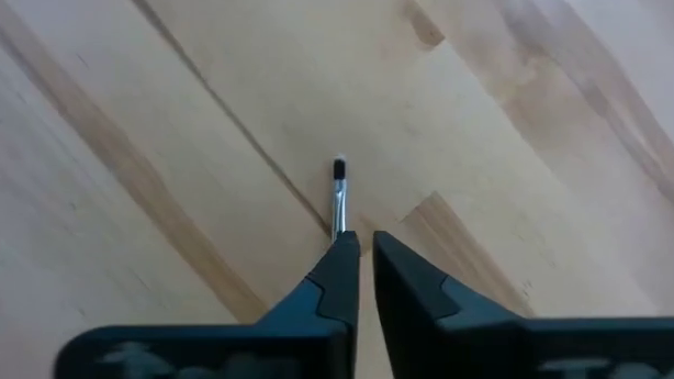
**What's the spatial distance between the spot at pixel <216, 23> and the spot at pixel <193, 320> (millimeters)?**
105

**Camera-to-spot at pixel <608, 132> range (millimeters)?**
151

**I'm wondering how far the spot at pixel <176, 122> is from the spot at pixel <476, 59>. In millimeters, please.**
118

